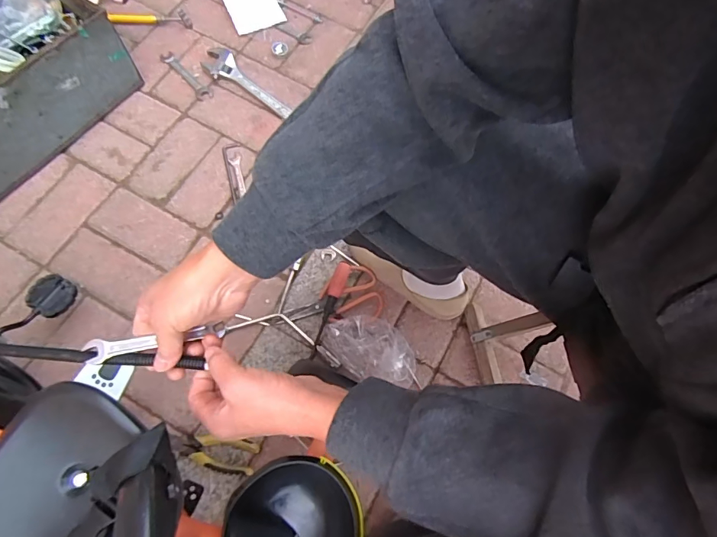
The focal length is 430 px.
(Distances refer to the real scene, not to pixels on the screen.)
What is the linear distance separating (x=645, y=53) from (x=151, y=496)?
1.160ft

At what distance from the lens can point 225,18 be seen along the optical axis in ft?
3.189

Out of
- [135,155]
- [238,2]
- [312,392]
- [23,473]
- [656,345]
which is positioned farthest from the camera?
[238,2]

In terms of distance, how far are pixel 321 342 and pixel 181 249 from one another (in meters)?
0.309

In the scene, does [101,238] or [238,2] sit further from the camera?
[238,2]

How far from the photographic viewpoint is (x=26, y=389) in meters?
0.598

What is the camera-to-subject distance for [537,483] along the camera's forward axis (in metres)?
0.264

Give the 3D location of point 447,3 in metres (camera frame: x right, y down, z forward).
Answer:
(0.053, -0.157, 0.252)

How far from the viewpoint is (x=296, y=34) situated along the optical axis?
3.130ft

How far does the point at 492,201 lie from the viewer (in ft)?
1.263

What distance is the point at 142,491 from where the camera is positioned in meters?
0.267

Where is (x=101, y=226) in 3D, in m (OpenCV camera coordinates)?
(-0.468, -0.076, 0.775)

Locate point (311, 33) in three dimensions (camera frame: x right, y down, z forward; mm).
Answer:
(-105, -532, 961)

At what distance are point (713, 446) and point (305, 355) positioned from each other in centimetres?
59.4

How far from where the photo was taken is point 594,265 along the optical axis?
12.33 inches

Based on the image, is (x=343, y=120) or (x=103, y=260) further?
(x=103, y=260)

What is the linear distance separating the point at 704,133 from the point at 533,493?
0.728 feet

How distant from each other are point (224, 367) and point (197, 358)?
0.052 m

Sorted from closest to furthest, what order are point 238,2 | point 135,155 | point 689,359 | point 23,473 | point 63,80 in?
point 689,359, point 23,473, point 63,80, point 135,155, point 238,2

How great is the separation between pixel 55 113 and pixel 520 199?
0.805 metres

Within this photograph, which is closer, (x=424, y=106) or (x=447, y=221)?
(x=424, y=106)

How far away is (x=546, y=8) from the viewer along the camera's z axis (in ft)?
0.669

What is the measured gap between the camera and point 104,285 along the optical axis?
0.738 metres
